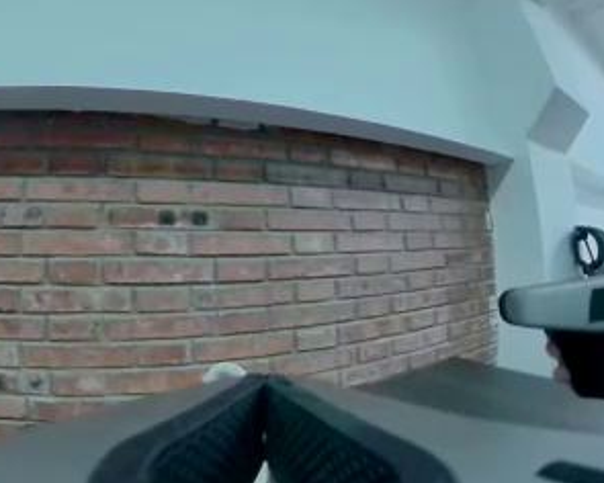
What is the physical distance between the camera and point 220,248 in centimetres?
67.4

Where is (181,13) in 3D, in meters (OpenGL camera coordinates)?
(-0.250, 0.492, -0.533)

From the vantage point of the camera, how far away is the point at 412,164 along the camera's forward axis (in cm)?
95.8

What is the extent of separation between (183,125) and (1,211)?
45.1cm

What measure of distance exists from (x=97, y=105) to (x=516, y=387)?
3.830 ft

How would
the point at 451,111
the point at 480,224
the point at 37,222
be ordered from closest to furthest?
the point at 37,222 < the point at 451,111 < the point at 480,224

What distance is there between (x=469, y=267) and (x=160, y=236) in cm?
99.2

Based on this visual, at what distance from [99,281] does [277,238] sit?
1.345 ft

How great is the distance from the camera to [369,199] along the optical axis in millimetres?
866

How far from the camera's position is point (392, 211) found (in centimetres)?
89.9

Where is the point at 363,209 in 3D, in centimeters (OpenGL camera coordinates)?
(17.1, 8.7, -85.4)

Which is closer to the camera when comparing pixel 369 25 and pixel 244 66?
pixel 244 66

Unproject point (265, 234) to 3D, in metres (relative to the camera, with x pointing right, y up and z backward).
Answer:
(-0.087, 0.017, -0.723)

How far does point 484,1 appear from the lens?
38.20 inches

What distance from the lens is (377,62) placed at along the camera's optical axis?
0.753 m

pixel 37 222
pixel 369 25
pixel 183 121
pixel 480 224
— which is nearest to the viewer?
pixel 37 222

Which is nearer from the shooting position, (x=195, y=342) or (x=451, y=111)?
(x=195, y=342)

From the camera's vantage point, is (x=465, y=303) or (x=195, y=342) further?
(x=465, y=303)

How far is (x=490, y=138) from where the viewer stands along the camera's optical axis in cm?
95.3

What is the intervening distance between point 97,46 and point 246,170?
0.425 m

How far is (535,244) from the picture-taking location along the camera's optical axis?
0.963 m

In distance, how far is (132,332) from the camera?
575 mm

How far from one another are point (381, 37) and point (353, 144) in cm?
32.2
